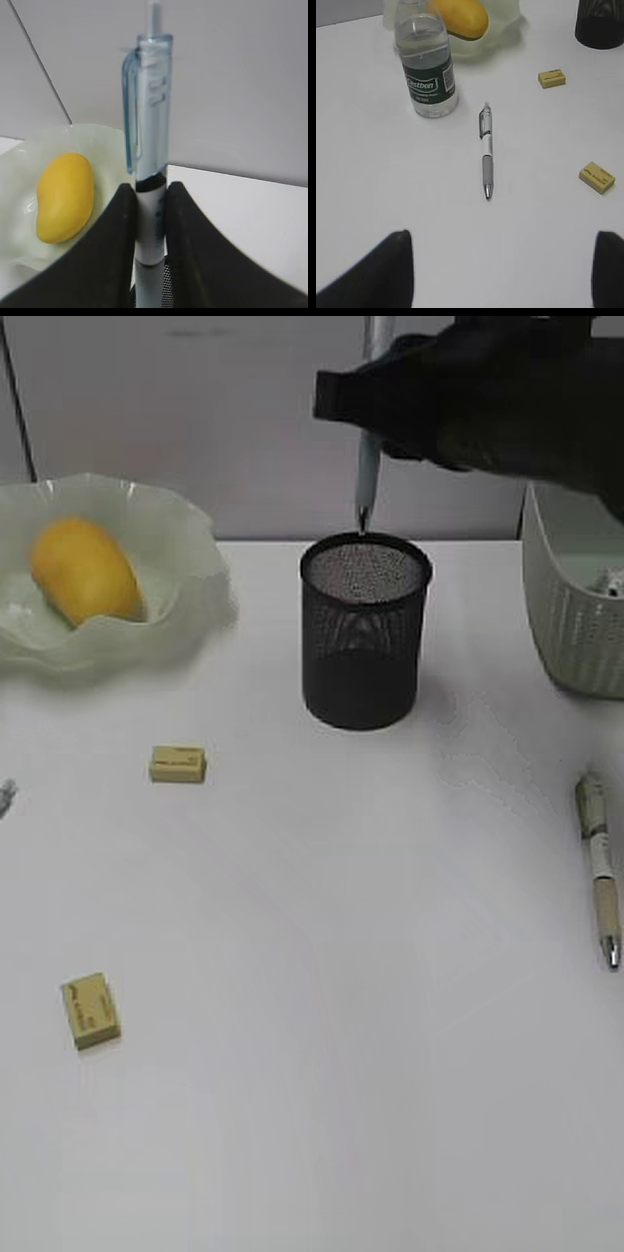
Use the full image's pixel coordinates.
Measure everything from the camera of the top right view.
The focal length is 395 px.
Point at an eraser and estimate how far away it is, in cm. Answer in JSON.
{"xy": [596, 177], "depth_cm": 42.3}
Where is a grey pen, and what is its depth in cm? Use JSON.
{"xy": [486, 149], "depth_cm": 45.9}
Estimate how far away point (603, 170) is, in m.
0.43
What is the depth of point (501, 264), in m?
0.37
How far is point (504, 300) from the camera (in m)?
0.35
